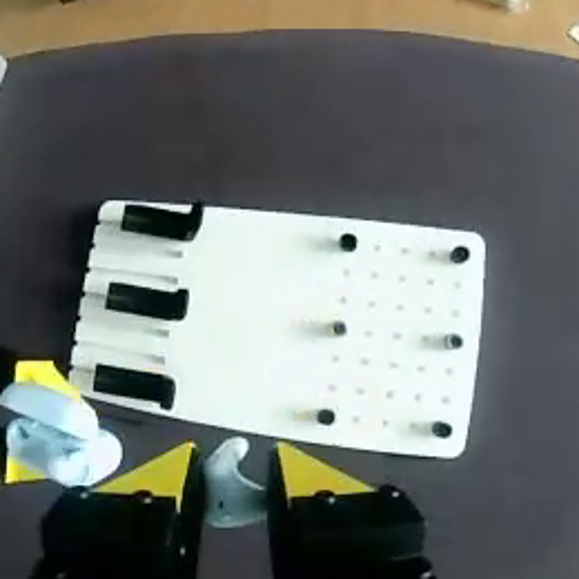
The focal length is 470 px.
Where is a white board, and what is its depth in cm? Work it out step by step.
Pixel: (259, 361)
Edge pixels: (266, 435), (290, 213)
Span in the image = sqrt((290 - 266)^2 + (435 - 213)^2) = 223 px
True span: about 15.8 cm
Depth = focal length * true span / span in the image = 470 * 15.8 / 223 = 33.3 cm
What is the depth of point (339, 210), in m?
0.340
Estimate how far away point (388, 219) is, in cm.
33.1
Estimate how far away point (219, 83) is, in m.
0.382
